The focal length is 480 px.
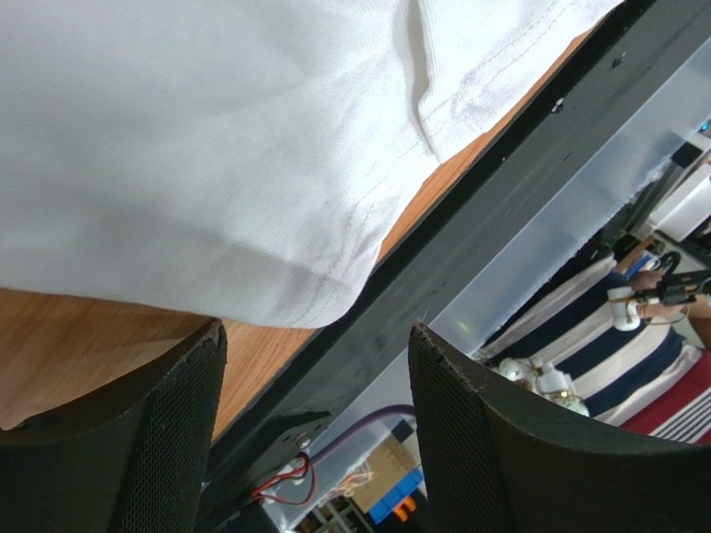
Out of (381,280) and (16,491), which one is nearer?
(16,491)

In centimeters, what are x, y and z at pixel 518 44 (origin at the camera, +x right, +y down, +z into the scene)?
(4.6, -6.3, 14.1)

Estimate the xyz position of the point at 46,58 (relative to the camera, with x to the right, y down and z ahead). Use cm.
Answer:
(-4.2, -2.8, 6.2)

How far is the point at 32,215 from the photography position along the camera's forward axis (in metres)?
0.076

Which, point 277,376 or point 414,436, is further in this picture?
point 414,436

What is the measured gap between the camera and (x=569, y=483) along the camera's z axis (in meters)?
0.055

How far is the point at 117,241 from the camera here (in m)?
0.093

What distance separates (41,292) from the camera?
0.088 metres

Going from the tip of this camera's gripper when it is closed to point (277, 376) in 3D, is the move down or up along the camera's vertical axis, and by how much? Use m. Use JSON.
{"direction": "down", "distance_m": 0.032}

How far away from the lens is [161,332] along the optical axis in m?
0.128

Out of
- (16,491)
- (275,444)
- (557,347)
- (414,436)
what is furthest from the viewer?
(557,347)

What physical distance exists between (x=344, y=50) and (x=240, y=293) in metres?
0.075

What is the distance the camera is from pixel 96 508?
0.061 m

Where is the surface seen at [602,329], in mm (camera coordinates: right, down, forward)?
(470, 121, 953)

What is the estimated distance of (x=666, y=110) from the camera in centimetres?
39.6

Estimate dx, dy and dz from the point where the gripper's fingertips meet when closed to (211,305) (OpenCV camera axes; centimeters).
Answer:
(-2.9, -0.9, -1.4)

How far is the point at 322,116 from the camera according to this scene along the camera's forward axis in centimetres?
11.2

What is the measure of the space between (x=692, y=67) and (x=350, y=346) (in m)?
0.300

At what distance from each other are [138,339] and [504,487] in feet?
0.311

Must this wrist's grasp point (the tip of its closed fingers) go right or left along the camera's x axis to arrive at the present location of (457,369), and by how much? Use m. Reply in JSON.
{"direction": "right", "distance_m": 0.034}

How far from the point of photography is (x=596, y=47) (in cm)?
20.6

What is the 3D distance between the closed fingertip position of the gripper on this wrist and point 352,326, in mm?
92

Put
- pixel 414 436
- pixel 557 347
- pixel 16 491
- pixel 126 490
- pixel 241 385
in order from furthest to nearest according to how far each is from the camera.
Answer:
1. pixel 557 347
2. pixel 414 436
3. pixel 241 385
4. pixel 126 490
5. pixel 16 491

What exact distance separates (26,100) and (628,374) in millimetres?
1063

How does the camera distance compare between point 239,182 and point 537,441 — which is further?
point 239,182

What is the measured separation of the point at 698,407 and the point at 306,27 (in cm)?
109.1
